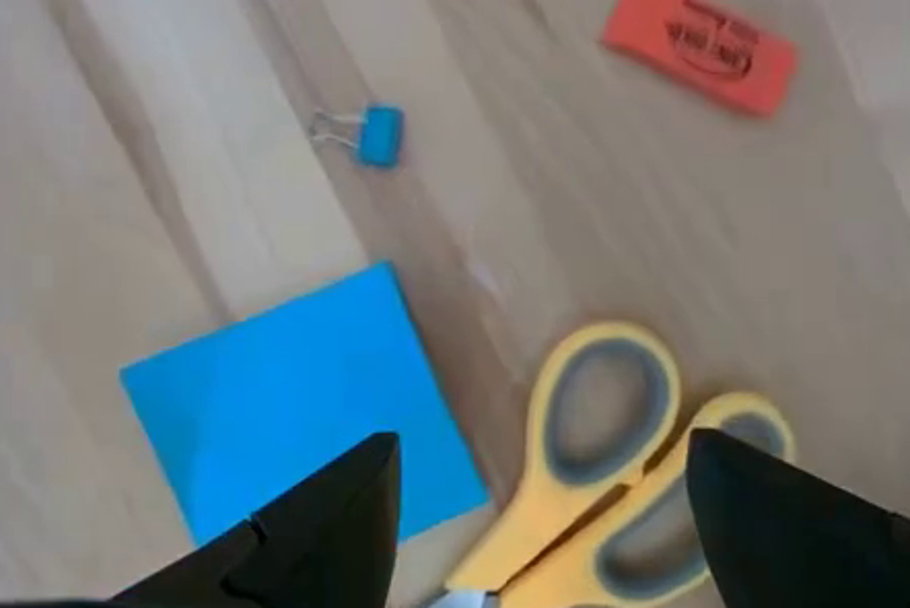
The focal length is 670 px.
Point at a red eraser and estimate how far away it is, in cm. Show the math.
Location: (701, 44)
Opposite edges: (617, 1), (786, 90)
Span in pixels = √((786 - 617)² + (90 - 1)²) = 191 px
Real span ≈ 4.8 cm
Depth = focal length · real span / span in pixels = 670 · 4.8 / 191 = 16.8 cm
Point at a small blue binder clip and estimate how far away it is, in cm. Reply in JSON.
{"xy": [367, 132], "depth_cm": 17.0}
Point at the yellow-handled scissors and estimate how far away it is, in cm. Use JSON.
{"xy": [622, 477], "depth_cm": 17.1}
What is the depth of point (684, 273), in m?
0.172
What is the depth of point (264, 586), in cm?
6.0
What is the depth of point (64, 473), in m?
0.181
